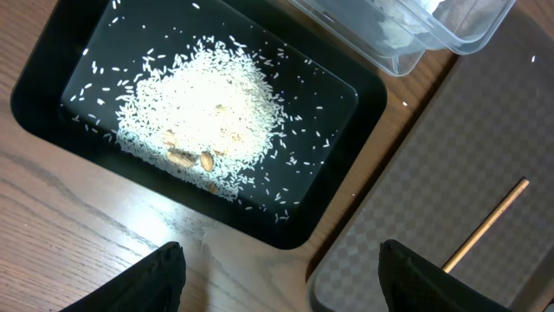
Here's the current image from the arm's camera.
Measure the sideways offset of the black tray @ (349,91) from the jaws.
7.3 cm right
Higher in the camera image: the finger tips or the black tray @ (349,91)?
the black tray @ (349,91)
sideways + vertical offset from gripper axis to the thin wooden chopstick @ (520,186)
30.6 cm right, then 11.7 cm down
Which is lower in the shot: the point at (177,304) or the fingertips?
the point at (177,304)
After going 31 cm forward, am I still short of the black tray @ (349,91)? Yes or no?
no
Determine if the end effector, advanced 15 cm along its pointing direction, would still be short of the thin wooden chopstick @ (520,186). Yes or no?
yes
